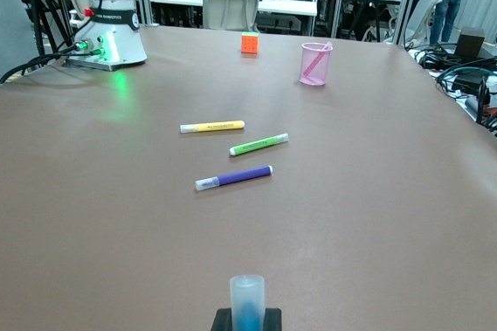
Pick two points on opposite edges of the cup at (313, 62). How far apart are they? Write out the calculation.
Physical span ≈ 7.4 cm
Opposite edges: (301, 62), (327, 64)
Span in the image = sqrt((327 - 301)^2 + (64 - 62)^2) = 26 px
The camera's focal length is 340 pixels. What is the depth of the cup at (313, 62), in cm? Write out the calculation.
Depth = focal length * physical span / span in the image = 340 * 7.4 / 26 = 96.8 cm
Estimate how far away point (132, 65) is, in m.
1.033
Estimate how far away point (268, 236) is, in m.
0.451
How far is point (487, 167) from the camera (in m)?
0.651
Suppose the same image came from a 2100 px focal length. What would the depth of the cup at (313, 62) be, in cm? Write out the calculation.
Depth = focal length * physical span / span in the image = 2100 * 7.4 / 26 = 597.7 cm
